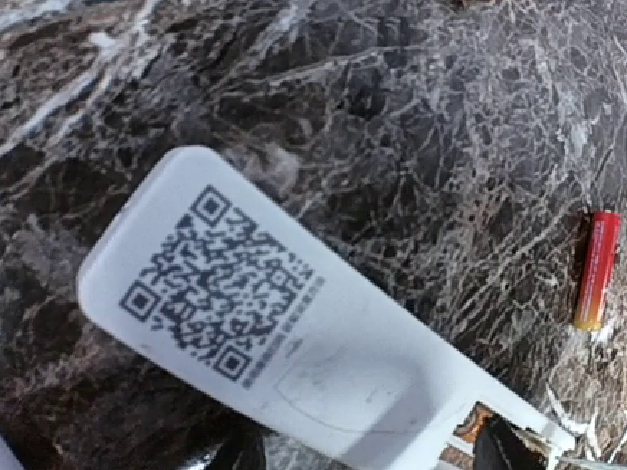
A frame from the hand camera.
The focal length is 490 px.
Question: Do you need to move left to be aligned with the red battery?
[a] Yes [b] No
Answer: b

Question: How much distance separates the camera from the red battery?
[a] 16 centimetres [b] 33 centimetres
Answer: a

